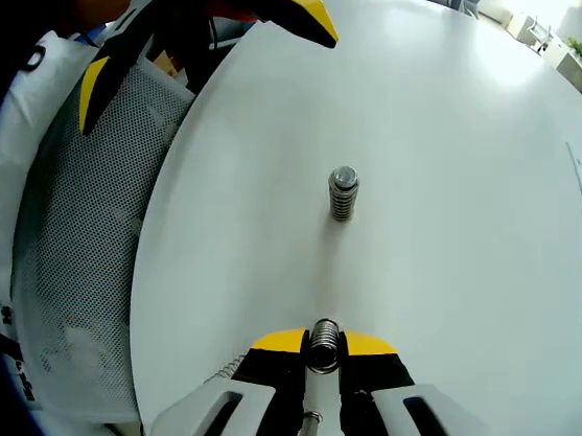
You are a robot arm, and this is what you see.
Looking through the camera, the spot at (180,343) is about 154 mm away.
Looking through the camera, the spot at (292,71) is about 219 mm away.
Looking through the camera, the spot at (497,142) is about 149 mm away.
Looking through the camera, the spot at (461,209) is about 141 mm away.
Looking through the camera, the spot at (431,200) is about 149 mm away.
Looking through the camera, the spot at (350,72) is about 204 mm away.
